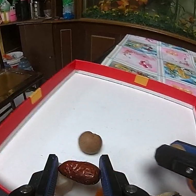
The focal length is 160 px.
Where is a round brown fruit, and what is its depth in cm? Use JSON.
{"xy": [90, 142], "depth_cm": 16.2}
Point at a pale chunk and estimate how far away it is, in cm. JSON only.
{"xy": [63, 187], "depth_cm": 13.2}
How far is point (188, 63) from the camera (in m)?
0.468
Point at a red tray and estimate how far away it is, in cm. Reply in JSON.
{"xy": [28, 113], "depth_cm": 21.1}
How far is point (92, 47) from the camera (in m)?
1.405
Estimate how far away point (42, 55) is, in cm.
149.9
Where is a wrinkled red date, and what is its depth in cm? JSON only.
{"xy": [79, 172], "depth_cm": 11.0}
